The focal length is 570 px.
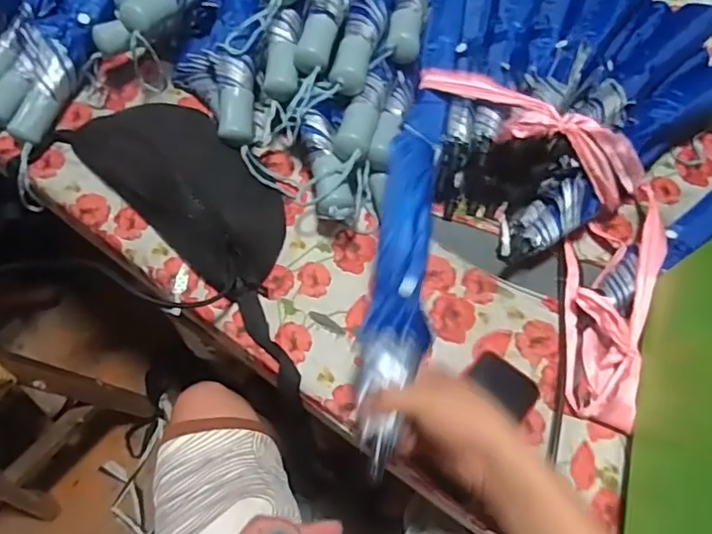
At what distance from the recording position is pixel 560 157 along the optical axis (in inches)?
23.70

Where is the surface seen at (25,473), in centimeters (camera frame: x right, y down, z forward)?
(-58.6, 36.7, 99.7)

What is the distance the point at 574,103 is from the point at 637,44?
0.168 m

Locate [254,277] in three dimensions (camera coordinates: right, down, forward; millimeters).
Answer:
(-106, 11, 592)

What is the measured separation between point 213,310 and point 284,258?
9.5cm

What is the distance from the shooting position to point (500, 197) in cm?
65.4

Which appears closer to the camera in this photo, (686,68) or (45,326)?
(686,68)

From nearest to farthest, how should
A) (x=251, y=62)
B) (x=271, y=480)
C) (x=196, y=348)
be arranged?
1. (x=271, y=480)
2. (x=251, y=62)
3. (x=196, y=348)

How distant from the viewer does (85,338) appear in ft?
4.117

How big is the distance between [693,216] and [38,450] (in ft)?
3.518

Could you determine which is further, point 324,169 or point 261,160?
point 261,160

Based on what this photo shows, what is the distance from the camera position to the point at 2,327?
1242 mm

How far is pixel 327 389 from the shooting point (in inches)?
22.64

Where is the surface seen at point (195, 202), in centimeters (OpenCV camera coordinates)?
(-16.0, -6.4, 56.3)

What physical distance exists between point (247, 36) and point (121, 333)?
0.816 m

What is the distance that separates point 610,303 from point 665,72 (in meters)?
0.287

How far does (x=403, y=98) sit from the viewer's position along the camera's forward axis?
2.137 feet

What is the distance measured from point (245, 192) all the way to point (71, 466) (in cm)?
84.3

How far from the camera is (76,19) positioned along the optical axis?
67.3 centimetres

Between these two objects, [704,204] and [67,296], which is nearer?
[704,204]

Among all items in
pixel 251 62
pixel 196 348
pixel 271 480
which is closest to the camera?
pixel 271 480

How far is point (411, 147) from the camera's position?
562 mm

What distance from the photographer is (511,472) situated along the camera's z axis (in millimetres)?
410
